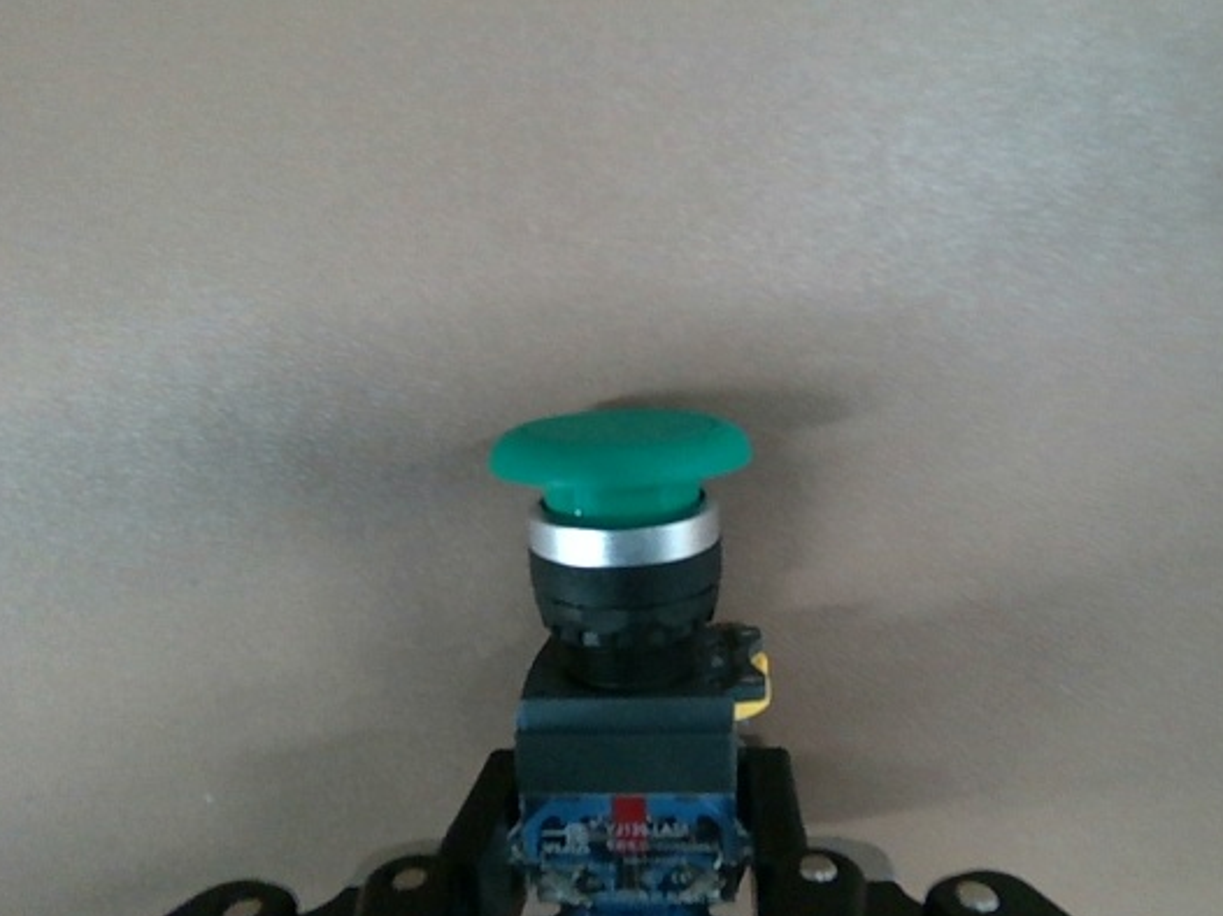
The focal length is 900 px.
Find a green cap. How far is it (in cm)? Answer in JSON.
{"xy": [605, 466], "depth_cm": 12.9}
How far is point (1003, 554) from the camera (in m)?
0.156
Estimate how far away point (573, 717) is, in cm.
13.2
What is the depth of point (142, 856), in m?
0.176
